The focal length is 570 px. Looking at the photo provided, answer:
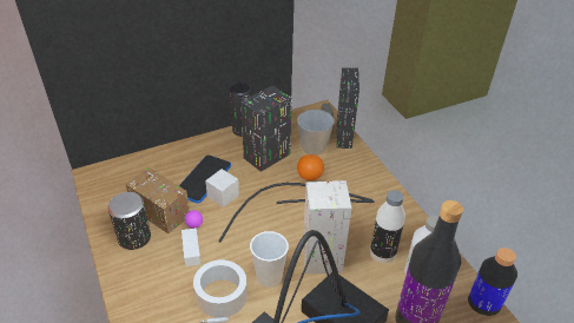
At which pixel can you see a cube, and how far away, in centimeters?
(222,188), 125.3 centimeters

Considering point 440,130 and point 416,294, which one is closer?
point 416,294

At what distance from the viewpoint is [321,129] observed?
1441 millimetres

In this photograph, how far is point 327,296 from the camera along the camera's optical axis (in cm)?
105.6

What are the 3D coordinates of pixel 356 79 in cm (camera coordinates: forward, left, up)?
(135.3, -15.7, 18.7)

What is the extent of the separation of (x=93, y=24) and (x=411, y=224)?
921 mm

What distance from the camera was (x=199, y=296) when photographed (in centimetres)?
104.2

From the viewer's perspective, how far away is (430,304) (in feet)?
3.211

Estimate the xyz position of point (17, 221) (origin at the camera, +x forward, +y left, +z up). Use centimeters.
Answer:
(209.0, 104.5, -22.9)

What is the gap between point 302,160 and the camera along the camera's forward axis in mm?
1324

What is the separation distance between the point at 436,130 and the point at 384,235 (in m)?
1.505

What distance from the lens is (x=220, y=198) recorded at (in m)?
1.266

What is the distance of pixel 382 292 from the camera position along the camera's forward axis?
1.119m

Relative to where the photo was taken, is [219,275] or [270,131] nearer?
[219,275]

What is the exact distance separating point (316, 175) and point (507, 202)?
1172 millimetres

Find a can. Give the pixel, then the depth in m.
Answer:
[130, 221], 1.118 m

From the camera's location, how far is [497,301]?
1.057 meters

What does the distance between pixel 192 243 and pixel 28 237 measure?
1.167 metres

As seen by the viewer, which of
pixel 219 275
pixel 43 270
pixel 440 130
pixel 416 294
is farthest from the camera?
pixel 440 130

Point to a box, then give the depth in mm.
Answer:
(266, 127), 1298 mm
